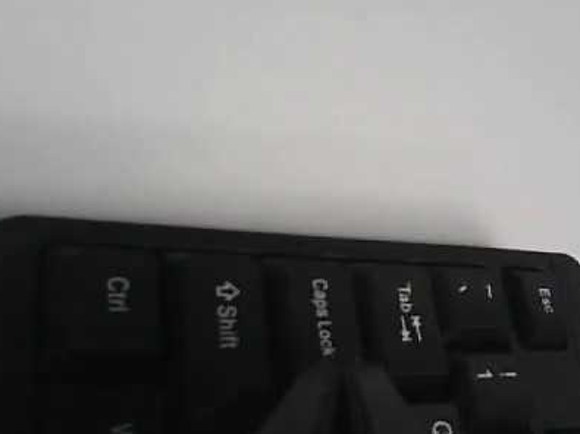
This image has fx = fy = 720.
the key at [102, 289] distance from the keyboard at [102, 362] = 1.2 cm
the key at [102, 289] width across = 1.8 cm
